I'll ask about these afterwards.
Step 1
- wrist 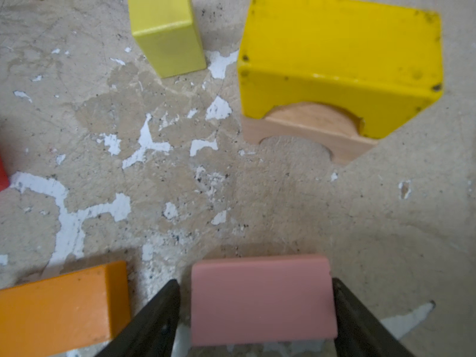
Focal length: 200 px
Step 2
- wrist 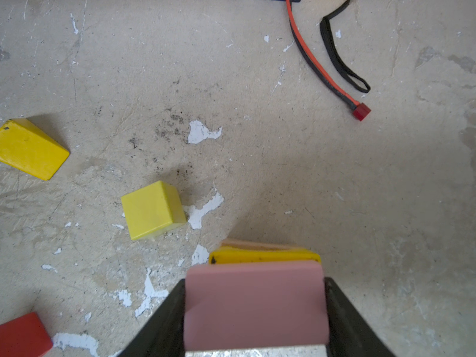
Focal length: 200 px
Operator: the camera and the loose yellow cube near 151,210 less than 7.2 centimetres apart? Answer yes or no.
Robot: No
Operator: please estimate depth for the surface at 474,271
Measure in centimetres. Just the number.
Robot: 14.3
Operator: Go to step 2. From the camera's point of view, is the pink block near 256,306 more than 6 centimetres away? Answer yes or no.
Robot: Yes
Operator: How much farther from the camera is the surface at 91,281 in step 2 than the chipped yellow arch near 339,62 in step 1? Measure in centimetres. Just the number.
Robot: 11.3
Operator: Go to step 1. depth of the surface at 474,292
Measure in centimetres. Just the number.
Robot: 9.0
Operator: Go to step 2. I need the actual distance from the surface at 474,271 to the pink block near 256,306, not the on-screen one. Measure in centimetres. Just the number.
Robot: 18.9
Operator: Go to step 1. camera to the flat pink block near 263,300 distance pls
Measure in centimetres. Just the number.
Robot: 8.5
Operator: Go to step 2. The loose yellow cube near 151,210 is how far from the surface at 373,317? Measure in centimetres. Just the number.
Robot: 17.9
